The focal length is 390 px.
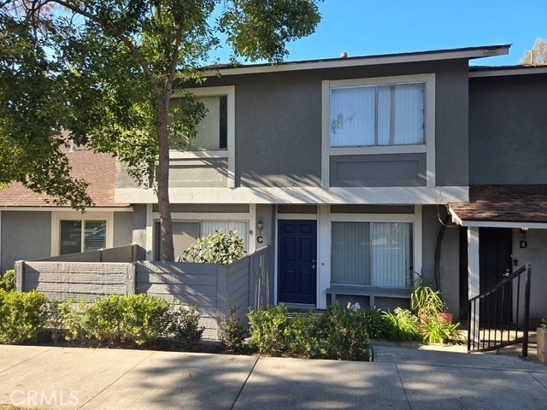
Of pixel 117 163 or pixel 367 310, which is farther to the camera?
pixel 117 163

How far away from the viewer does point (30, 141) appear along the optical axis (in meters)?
5.55

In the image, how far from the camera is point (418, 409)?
396 centimetres

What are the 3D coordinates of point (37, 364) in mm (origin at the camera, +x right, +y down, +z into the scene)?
(-3047, 2055, 5051)

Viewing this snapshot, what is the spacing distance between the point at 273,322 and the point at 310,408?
1.72m

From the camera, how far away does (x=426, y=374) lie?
4.87 meters

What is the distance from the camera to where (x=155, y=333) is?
571 cm

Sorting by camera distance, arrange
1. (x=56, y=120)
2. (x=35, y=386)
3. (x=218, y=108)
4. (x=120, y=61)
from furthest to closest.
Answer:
(x=218, y=108) > (x=120, y=61) > (x=56, y=120) > (x=35, y=386)

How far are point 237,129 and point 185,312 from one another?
531 cm

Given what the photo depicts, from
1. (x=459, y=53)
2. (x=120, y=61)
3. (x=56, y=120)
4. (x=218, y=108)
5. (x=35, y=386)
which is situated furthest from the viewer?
(x=218, y=108)

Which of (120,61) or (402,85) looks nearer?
(120,61)

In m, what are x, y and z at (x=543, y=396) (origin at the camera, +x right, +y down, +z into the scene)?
(2.96, 2.10, 4.29)

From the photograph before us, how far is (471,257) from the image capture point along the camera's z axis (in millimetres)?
7992

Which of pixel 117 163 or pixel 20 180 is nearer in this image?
pixel 20 180

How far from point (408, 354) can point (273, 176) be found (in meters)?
5.32

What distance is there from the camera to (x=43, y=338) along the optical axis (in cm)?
604

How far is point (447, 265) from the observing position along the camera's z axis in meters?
9.33

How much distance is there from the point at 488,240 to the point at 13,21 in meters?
10.7

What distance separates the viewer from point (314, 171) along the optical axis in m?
9.48

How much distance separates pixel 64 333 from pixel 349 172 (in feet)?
21.7

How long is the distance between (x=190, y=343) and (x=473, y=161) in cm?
810

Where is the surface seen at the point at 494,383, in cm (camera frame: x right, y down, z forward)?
(260, 211, 461)

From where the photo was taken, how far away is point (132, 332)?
562 centimetres
